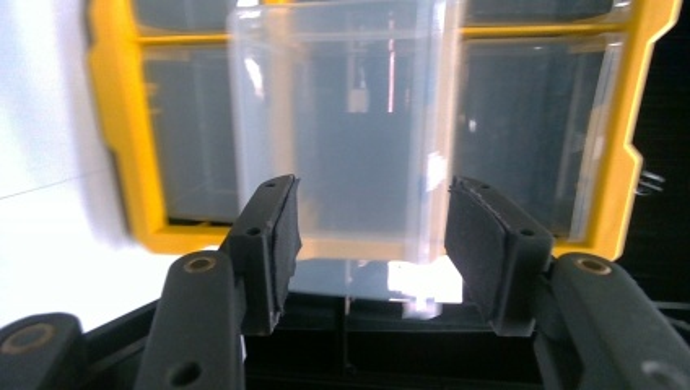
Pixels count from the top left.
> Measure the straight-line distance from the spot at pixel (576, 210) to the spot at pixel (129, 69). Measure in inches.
approximately 11.0 in
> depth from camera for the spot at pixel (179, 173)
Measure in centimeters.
approximately 23.5 cm
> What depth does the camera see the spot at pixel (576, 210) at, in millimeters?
approximately 207 mm
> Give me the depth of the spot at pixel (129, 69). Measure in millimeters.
approximately 210 mm
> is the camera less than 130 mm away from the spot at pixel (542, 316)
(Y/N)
Y
